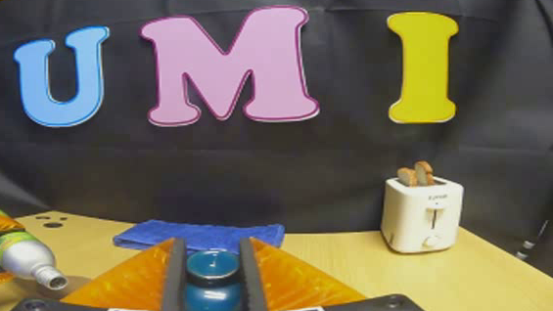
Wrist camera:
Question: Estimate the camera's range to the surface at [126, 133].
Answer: about 64.8 centimetres

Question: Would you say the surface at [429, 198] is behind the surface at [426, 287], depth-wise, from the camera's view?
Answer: yes

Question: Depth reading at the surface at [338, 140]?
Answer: about 60.6 centimetres

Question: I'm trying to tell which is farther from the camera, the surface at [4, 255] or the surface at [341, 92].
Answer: the surface at [341, 92]

